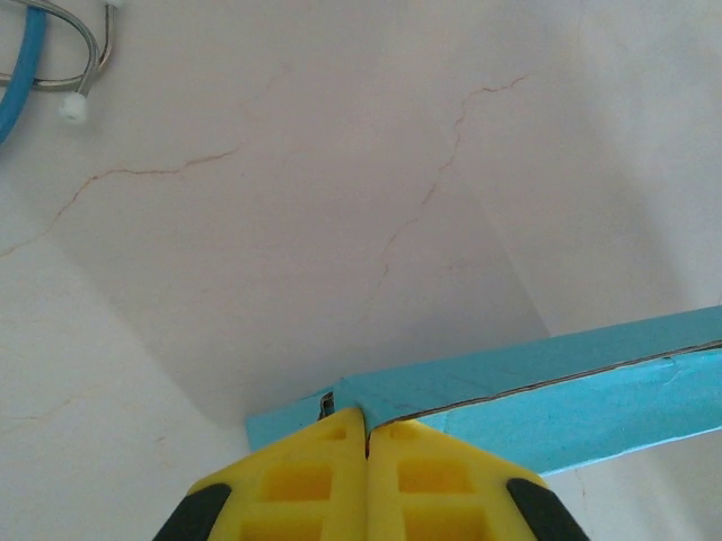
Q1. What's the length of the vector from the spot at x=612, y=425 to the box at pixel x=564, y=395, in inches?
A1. It comes to 0.8in.

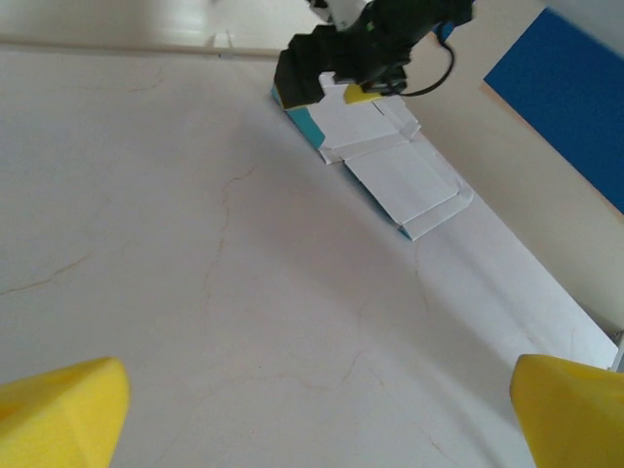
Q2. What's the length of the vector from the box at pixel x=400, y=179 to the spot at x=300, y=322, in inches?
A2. It comes to 13.0in.

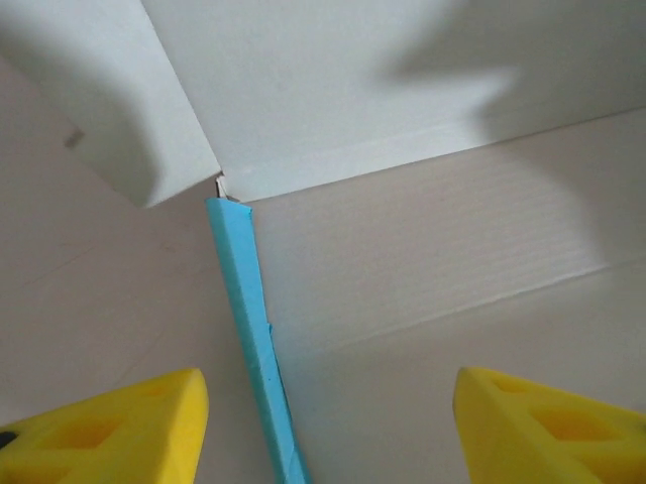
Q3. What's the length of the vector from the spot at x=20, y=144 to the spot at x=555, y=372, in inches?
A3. It comes to 8.9in.

